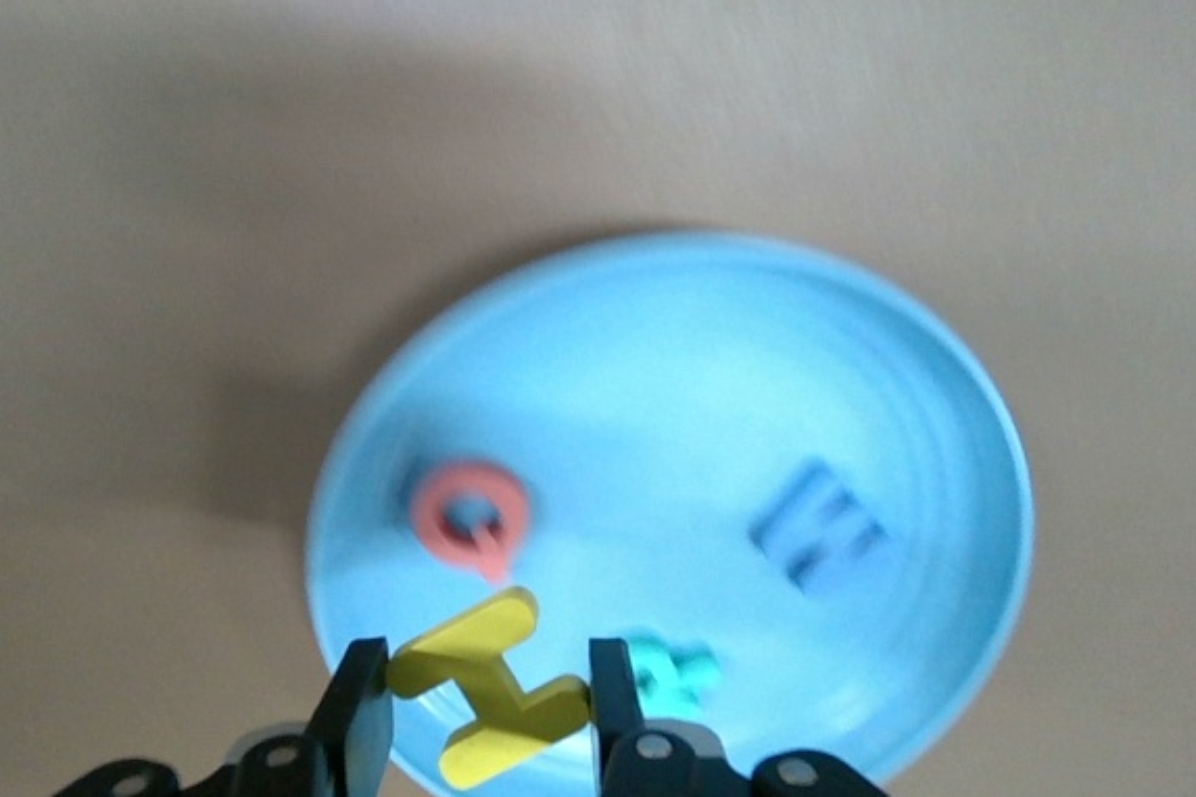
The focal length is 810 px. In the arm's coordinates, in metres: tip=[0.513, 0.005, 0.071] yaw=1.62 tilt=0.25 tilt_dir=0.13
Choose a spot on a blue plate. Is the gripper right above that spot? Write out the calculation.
Blue plate: pixel (704, 401)
Spot straight below the gripper: (487, 676)
Gap right in the image ≈ 0.059 m
Gap up in the image ≈ 0.029 m
Image right, in the arm's axes = (cos(yaw), sin(yaw)) = (cos(1.62), sin(1.62)) = (-0.049, 0.999)
Image up, in the arm's axes = (-sin(yaw), cos(yaw)) = (-0.999, -0.049)
Move = gap right × image right + gap up × image up = 0.059 × (-0.049, 0.999) + 0.029 × (-0.999, -0.049) = (-0.032, 0.058) m
Target = tip + move = (0.513, 0.005) + (-0.032, 0.058) = (0.481, 0.063) m
Length of the move = √((-0.032)² + 0.058²) = 0.066 m
Lined up (within 0.02 m)? 0.066 ≥ 0.02, so no
